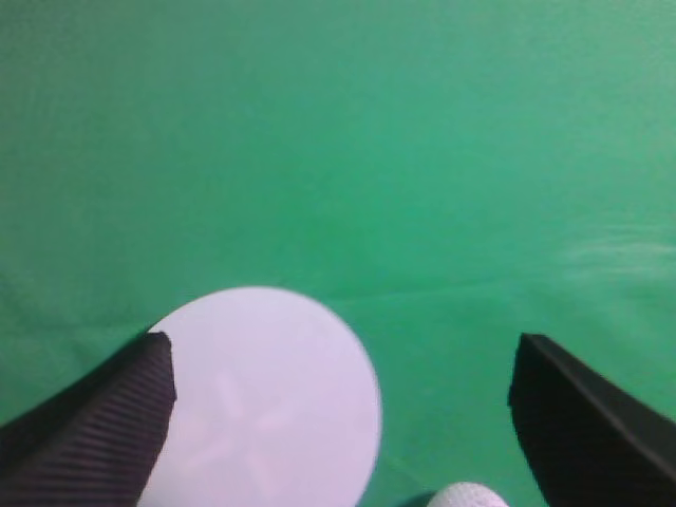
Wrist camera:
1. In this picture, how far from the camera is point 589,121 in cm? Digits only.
24.1
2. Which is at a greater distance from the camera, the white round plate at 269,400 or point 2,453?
white round plate at 269,400
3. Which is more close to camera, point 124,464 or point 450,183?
point 124,464
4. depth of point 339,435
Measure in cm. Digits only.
22.3
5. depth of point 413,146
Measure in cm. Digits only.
23.5
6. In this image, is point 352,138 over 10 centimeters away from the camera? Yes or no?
yes
